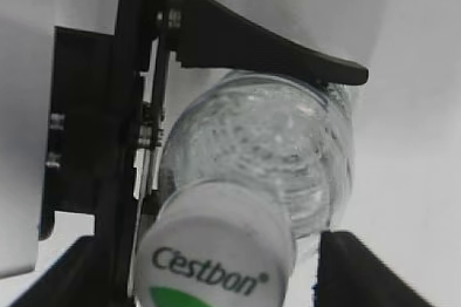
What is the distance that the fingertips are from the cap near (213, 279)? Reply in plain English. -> The separation between the fingertips and the cap near (213, 279) measures 1.0 cm.
